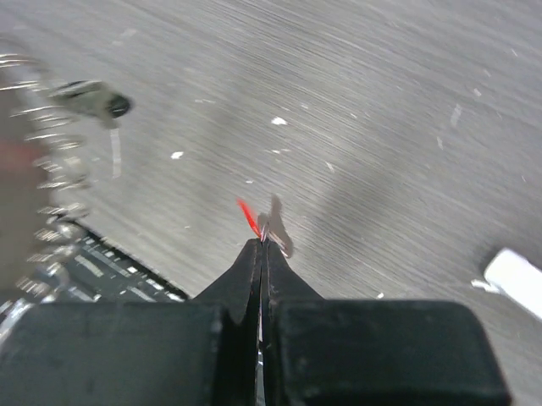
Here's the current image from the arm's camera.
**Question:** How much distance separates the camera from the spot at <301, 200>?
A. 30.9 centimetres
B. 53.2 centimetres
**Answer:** A

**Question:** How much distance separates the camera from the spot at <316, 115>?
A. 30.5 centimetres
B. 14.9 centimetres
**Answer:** A

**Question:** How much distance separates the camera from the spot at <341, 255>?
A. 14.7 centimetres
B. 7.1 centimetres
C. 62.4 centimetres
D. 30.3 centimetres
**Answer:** D

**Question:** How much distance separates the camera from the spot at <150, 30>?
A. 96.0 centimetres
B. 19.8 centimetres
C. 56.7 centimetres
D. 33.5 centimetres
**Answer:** D

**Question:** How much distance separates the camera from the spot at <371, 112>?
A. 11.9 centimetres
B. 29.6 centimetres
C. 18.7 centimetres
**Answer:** B

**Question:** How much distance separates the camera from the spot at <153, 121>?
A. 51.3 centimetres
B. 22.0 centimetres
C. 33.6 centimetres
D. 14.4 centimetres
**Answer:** C

